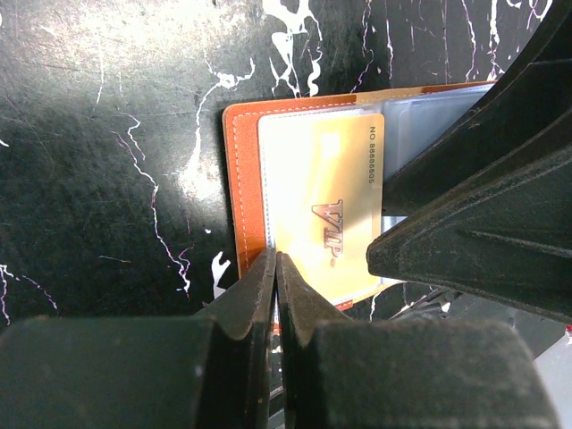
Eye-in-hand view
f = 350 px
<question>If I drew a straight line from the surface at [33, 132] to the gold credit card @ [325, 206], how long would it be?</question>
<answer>10.8 cm.</answer>
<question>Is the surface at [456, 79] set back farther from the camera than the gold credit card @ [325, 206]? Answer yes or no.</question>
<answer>Yes.</answer>
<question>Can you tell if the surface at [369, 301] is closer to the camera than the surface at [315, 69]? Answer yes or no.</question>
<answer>No.</answer>
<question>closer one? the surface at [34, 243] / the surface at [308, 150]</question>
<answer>The surface at [34, 243].</answer>
